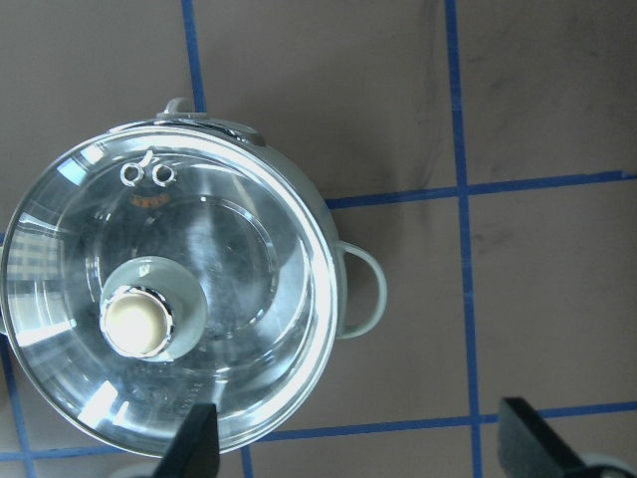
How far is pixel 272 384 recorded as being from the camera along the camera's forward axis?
349 millimetres

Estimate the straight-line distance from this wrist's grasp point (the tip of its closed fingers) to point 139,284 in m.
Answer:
0.170

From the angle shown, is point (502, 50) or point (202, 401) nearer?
point (202, 401)

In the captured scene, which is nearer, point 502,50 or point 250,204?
point 250,204

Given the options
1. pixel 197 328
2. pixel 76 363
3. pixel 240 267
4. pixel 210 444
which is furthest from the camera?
pixel 240 267

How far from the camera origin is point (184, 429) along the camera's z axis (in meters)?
0.126

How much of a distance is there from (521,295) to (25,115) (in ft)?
1.694

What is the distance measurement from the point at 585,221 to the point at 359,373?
27.0 cm

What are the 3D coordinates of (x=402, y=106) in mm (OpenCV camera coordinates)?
(74, -122, 433)

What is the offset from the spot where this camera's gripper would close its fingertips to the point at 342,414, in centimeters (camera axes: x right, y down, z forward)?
(0.8, 12.8, 32.3)

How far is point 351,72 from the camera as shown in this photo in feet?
1.409

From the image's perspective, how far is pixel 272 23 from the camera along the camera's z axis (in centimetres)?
42.4

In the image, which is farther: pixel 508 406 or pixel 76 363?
pixel 76 363

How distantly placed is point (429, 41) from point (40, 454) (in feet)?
1.928

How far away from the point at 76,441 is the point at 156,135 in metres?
0.374

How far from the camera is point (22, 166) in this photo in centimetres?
44.9

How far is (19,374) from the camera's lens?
1.587 ft

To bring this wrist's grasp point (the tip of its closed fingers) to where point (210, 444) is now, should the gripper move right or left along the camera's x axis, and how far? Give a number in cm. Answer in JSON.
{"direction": "left", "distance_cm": 4.4}

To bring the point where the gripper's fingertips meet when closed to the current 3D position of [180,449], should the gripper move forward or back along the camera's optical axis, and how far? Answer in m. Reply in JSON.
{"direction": "back", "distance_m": 0.044}

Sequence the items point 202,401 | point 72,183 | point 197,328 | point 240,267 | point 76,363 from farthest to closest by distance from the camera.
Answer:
1. point 240,267
2. point 202,401
3. point 76,363
4. point 72,183
5. point 197,328

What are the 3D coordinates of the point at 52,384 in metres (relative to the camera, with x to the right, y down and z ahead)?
(-0.200, 0.110, 0.336)

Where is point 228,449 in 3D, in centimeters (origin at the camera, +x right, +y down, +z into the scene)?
(-7.1, 15.7, 33.8)

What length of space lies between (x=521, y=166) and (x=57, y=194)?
0.396 meters

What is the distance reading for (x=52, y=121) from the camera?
44.2cm

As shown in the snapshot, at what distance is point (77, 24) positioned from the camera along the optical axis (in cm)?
42.7

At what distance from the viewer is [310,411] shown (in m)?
0.483

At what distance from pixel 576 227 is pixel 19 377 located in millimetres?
592
